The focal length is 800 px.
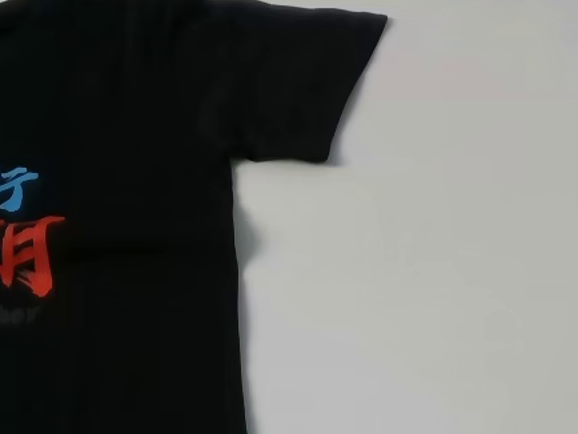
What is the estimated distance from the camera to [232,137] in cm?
54.8

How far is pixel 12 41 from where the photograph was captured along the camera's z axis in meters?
0.63

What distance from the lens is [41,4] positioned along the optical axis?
65.1 centimetres

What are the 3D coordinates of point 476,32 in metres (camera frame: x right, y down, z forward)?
(0.142, -0.140, 0.619)

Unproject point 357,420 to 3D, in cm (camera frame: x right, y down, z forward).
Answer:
(3.4, 10.2, 40.4)

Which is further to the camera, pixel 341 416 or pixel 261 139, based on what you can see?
pixel 261 139

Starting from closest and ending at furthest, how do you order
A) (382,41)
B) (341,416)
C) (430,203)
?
(341,416)
(430,203)
(382,41)

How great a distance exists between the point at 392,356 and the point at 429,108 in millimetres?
206

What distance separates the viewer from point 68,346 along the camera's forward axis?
1.437 ft

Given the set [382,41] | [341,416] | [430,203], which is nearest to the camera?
[341,416]

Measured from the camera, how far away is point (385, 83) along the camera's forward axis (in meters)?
0.58

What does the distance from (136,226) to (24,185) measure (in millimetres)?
88

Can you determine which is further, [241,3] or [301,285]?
[241,3]

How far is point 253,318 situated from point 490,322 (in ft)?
0.43

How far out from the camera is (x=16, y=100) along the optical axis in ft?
1.91

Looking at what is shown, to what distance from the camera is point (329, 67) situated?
1.953ft

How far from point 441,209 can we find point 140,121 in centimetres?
21.8

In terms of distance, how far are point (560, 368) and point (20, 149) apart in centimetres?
36.9

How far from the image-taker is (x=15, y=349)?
438 millimetres

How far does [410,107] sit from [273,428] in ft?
0.86

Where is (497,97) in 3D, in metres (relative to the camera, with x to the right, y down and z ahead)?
(0.145, -0.083, 0.568)

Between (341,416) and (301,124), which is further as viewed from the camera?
(301,124)

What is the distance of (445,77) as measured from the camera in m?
0.58
